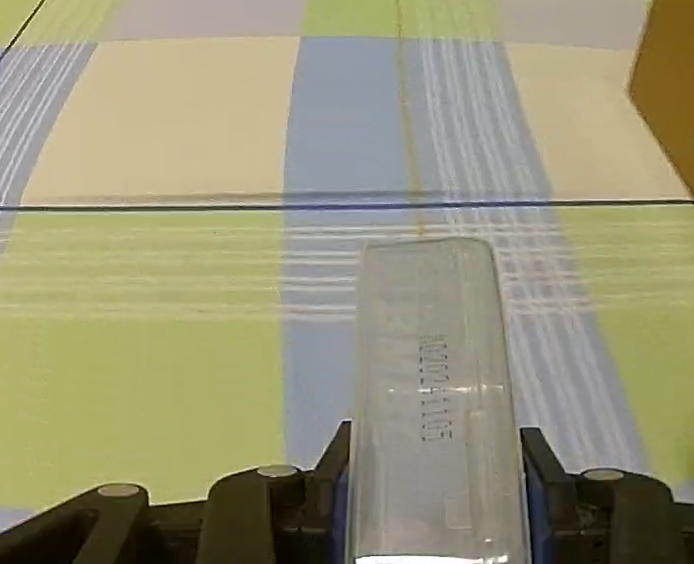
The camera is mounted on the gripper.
> Find the real distance, not the image one, between pixel <311, 536> and pixel <210, 163>. I need it in meters.
0.321 m.
> What is the distance between the camera and pixel <445, 305> (meters)?
0.144 m.
> I'd like the distance from the camera to pixel <195, 29>. I need it in meters.
0.498 m.
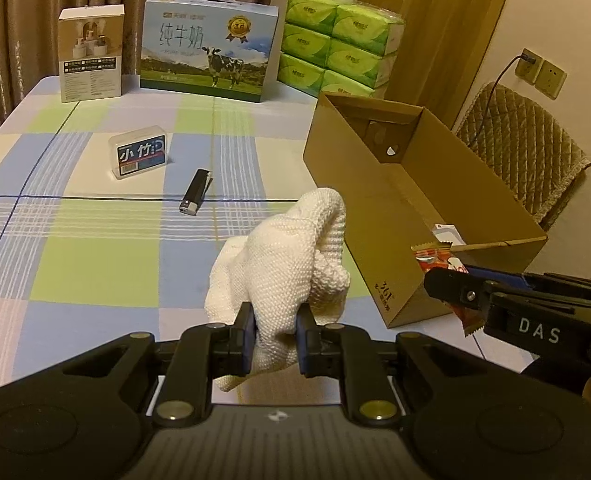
> Find the real distance, not the image one, between pixel <64, 351> and pixel <96, 117>. I need it in meters.
0.463 m.
> What is the distance between the camera and pixel <96, 117> (meters)?
0.545 m.
> I'd like the distance from the camera to pixel <414, 329>. I need it in meters.
0.386 m.
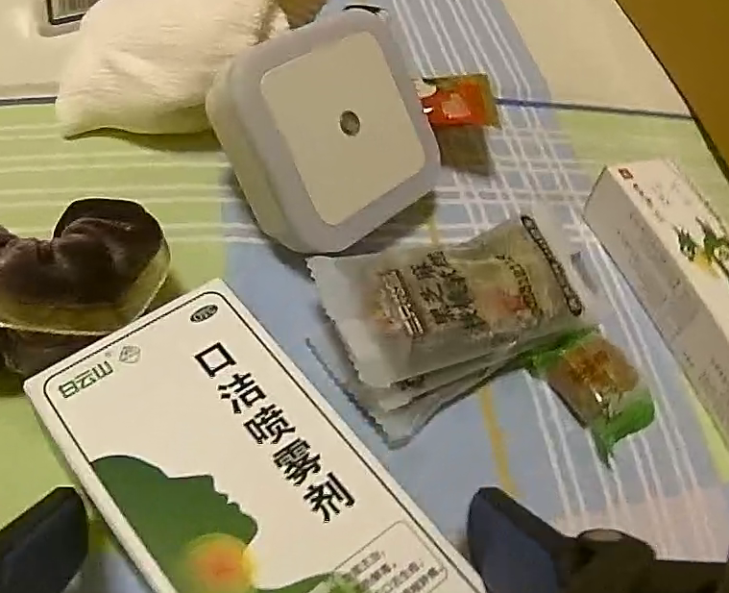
> Find the real distance, not the image one, between pixel <310, 525> and pixel <667, 120>. I need it in meters.
0.274 m.
> What is the distance between the camera and pixel <310, 525> (meters)?
0.136 m.
> I'd like the distance from the camera to pixel <719, 285>. I need it in meters.
0.221 m.
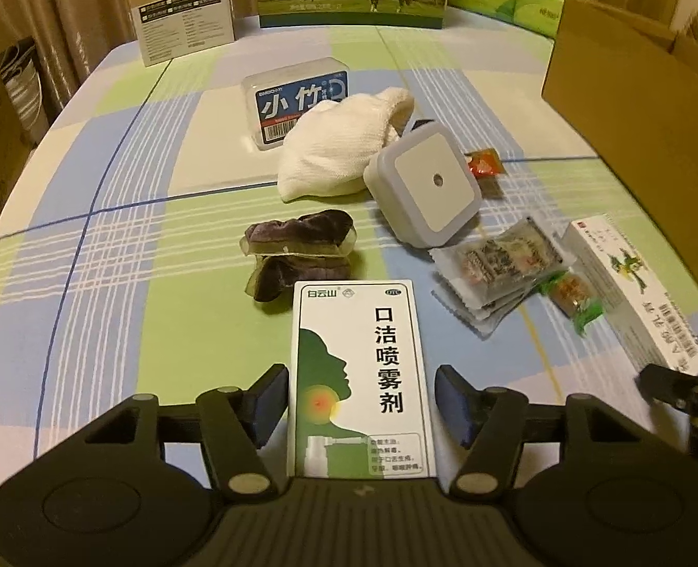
> Find the real distance, not the image one, between pixel <434, 285> and pixel <297, 357>. I need it in meters.
0.108 m.
> What is the distance between the camera and pixel <148, 191> (meters)?
0.275 m.
> I'd like the distance from the camera to pixel <291, 151>. I need it in meters.
0.264 m.
